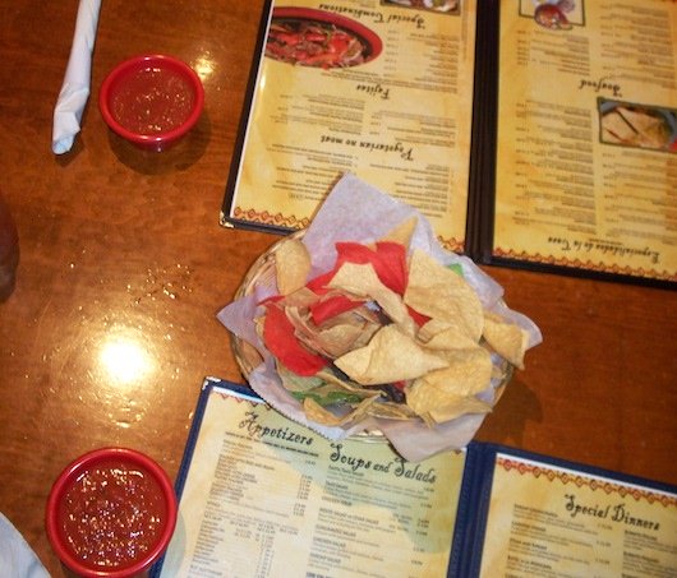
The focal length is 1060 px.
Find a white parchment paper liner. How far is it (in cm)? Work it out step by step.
Location: (368, 227)
Opposite edges: (330, 194), (417, 459)
Span in pixels = √((417 − 330)² + (459 − 194)²) = 279 px
Physical span ≈ 23.7 cm
Distance = focal length × physical span / span in pixels = 1060 × 23.7 / 279 = 90.0 cm
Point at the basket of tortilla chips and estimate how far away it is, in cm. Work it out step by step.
Location: (377, 328)
Opposite edges: (249, 274), (507, 382)
Span in pixels = √((507 − 249)² + (382 − 274)²) = 280 px
Physical span ≈ 22.6 cm
Distance = focal length × physical span / span in pixels = 1060 × 22.6 / 280 = 85.6 cm
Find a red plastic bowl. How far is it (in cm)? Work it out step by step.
Location: (152, 100)
Opposite edges: (98, 103), (203, 97)
Span in pixels = √((203 − 98)² + (103 − 97)²) = 105 px
Physical span ≈ 9.8 cm
Distance = focal length × physical span / span in pixels = 1060 × 9.8 / 105 = 98.9 cm
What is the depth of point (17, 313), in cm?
92.4
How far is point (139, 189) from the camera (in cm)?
97.7
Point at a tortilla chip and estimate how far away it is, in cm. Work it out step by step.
Location: (388, 359)
Opposite edges: (335, 364), (442, 359)
Span in pixels = √((442 − 335)² + (364 − 359)²) = 107 px
Physical span ≈ 8.4 cm
Distance = focal length × physical span / span in pixels = 1060 × 8.4 / 107 = 83.2 cm
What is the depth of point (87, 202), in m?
0.968
